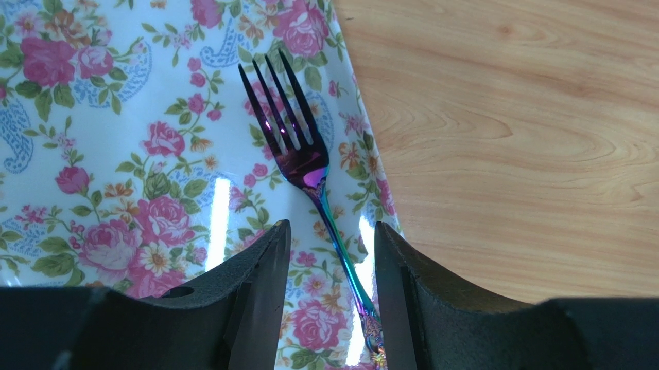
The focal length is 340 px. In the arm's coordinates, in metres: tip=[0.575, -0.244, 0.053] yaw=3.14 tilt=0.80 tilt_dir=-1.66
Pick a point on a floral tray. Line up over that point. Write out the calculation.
Floral tray: at (116, 153)
Going straight down, the gripper lands at: (328, 219)
Gap right in the picture ≈ -0.108 m
Gap up in the picture ≈ 0.034 m
Picture right, in the arm's axes = (cos(yaw), sin(yaw)) = (cos(3.14), sin(3.14)) = (-1.000, 0.002)
Picture up, in the arm's axes = (-sin(yaw), cos(yaw)) = (-0.002, -1.000)
Move = gap right · picture right + gap up · picture up = -0.108 · (-1.000, 0.002) + 0.034 · (-0.002, -1.000) = (0.108, -0.034) m
Goal = tip + move = (0.575, -0.244) + (0.108, -0.034) = (0.683, -0.278) m
Length of the move = √(0.108² + (-0.034)²) = 0.113 m
Lined up to begin with (within 0.02 m)? 0.113 ≥ 0.02, so no
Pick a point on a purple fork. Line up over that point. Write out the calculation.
Purple fork: at (297, 153)
Going straight down, the gripper lands at: (328, 219)
Gap right in the picture ≈ -0.016 m
Gap up in the picture ≈ 0.034 m
Picture right, in the arm's axes = (cos(yaw), sin(yaw)) = (cos(3.14), sin(3.14)) = (-1.000, 0.002)
Picture up, in the arm's axes = (-sin(yaw), cos(yaw)) = (-0.002, -1.000)
Move = gap right · picture right + gap up · picture up = -0.016 · (-1.000, 0.002) + 0.034 · (-0.002, -1.000) = (0.016, -0.034) m
Goal = tip + move = (0.575, -0.244) + (0.016, -0.034) = (0.591, -0.278) m
Length of the move = √(0.016² + (-0.034)²) = 0.038 m
Lined up to begin with (within 0.02 m)? 0.038 ≥ 0.02, so no
